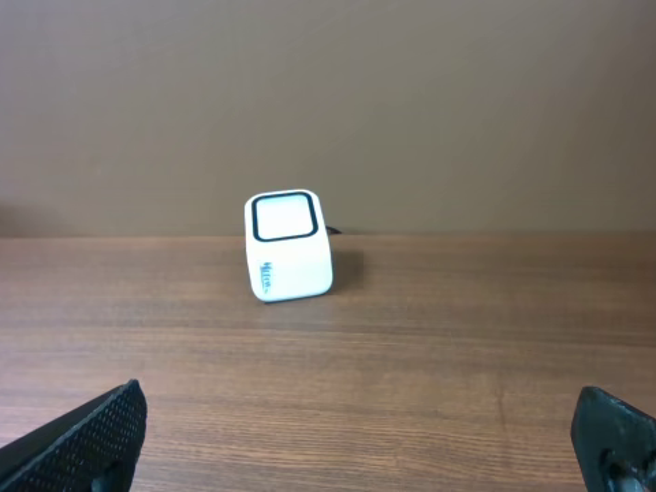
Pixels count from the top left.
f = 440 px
Operator: how far is point column 371, row 86 from point column 153, row 276 in real life
Robot: 36.3 cm
Operator: What's the depth of point column 647, row 172 in this frame?
Robot: 53.1 cm
Operator: Which of point column 81, row 315 and point column 208, row 424 is at the greater distance from the camera?
Robot: point column 81, row 315
Operator: How far does point column 619, row 448 lie from the point of view of this shot?
Robot: 7.5 cm
Operator: What depth does the camera see point column 77, row 319 at?
Robot: 50.1 cm
Operator: Is distance camera to point column 371, row 86 smaller than 70 cm? Answer yes or no.
Robot: yes
Operator: How distant is point column 77, row 319 from point column 208, row 424?
Robot: 24.6 cm
